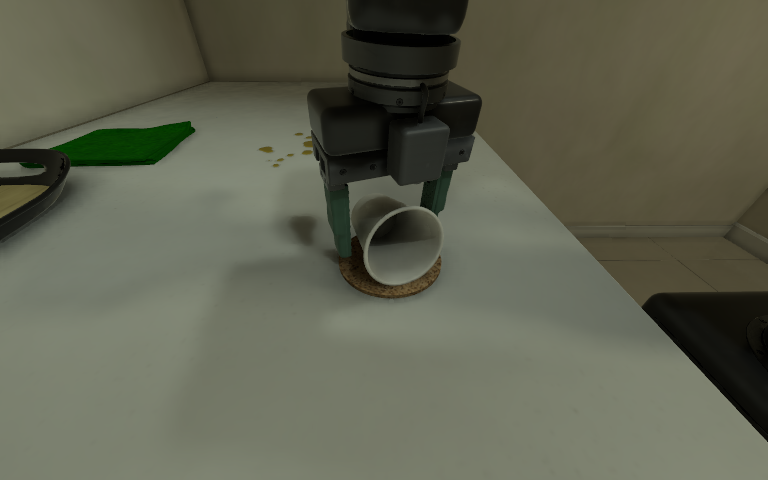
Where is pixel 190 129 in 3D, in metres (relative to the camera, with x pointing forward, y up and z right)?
(0.594, 0.233, -0.408)

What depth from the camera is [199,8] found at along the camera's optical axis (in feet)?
3.30

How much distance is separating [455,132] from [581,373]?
0.18 meters

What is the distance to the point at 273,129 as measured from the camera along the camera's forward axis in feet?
2.06

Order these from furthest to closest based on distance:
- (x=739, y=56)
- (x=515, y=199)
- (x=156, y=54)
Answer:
(x=739, y=56) > (x=156, y=54) > (x=515, y=199)

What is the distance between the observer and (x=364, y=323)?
0.22m

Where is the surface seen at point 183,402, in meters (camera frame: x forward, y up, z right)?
(0.173, -0.100, -0.123)

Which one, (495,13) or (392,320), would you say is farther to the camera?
(495,13)

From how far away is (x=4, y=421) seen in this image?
0.16m

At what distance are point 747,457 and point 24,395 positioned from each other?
42.3cm

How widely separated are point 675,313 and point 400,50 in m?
0.43

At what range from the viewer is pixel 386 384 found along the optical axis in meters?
0.18

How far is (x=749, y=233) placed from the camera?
5.116 feet

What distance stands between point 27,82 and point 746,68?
7.549 ft

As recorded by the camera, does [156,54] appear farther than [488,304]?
Yes

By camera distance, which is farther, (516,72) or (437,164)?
(516,72)

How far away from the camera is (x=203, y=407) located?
0.17 m

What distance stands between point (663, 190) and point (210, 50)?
223.6cm

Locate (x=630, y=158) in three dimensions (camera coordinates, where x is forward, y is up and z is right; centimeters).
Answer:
(138.1, 40.0, 120.9)

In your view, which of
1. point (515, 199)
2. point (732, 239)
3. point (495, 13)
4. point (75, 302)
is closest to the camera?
point (75, 302)

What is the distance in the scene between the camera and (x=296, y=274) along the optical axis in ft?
0.86

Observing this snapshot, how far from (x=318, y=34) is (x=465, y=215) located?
108.6 cm

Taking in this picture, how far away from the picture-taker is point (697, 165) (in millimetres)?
1411
